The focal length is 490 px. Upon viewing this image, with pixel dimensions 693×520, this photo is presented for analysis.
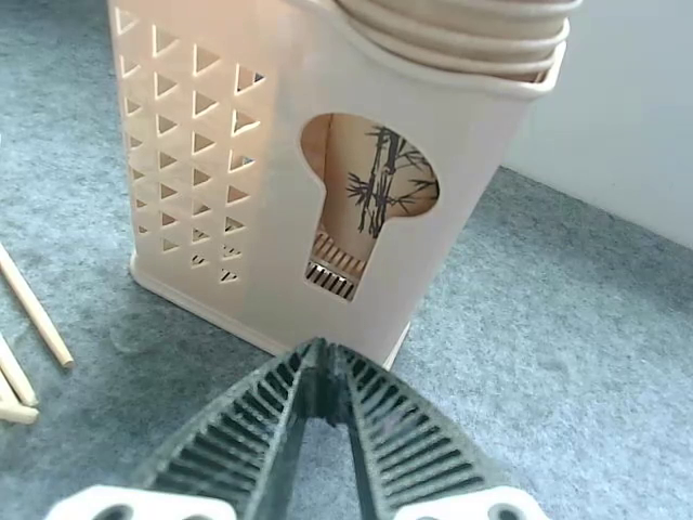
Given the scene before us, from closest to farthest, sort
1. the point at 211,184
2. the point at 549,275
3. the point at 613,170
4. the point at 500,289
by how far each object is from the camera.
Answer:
the point at 211,184 → the point at 500,289 → the point at 549,275 → the point at 613,170

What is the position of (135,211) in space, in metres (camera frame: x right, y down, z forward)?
(-0.098, -0.022, 0.216)

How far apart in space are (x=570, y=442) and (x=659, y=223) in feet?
0.893

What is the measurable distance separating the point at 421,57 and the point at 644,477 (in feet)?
0.768

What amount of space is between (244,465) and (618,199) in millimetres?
434

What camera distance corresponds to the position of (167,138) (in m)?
0.182

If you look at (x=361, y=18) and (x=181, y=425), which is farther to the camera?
(x=181, y=425)

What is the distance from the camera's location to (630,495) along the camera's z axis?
0.764 ft

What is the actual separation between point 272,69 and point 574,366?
9.30 inches

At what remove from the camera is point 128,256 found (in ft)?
0.831

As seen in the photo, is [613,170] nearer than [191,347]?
No

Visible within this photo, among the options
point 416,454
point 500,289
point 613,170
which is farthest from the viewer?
point 613,170

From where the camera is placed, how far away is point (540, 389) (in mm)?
265

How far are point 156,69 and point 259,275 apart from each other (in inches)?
3.40

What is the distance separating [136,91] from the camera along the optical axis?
6.84 inches

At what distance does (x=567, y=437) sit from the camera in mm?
247

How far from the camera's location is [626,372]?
293 mm

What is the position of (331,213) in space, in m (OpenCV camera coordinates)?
(-0.010, -0.018, 0.182)

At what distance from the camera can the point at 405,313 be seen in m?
0.196

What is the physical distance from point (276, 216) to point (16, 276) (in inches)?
5.23

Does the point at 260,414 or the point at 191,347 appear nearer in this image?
the point at 260,414

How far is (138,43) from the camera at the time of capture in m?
0.161

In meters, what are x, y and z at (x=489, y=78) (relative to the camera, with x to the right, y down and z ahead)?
(0.033, -0.046, 0.125)
